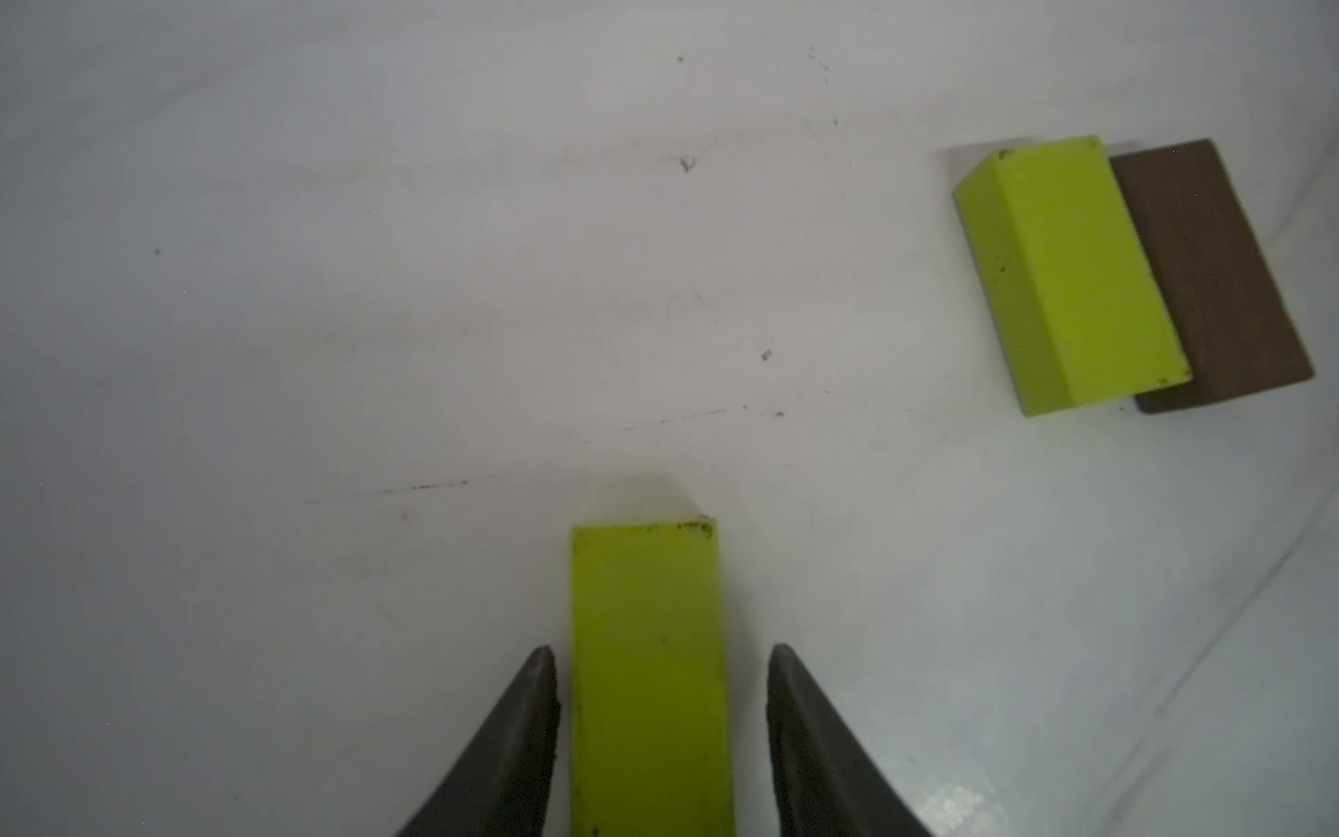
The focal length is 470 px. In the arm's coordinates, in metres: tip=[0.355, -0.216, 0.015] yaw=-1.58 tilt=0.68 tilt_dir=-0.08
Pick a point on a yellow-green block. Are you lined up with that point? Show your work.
Yellow-green block: at (1085, 329)
Spot straight below the gripper: (659, 678)
Offset right in the image: about 0.095 m
Offset up in the image: about 0.068 m
Image right, in the arm's axes = (cos(yaw), sin(yaw)) = (cos(-1.58), sin(-1.58)) = (-0.009, -1.000)
Image up, in the arm's axes = (-sin(yaw), cos(yaw)) = (1.000, -0.009)
Move = offset right * image right + offset up * image up = 0.095 * (-0.009, -1.000) + 0.068 * (1.000, -0.009) = (0.067, -0.096) m
Target = tip + move = (0.355, -0.216) + (0.067, -0.096) = (0.422, -0.312) m
Distance to move = sqrt(0.067^2 + (-0.096)^2) = 0.117 m
Lined up (within 0.02 m)? 0.117 >= 0.02, so no
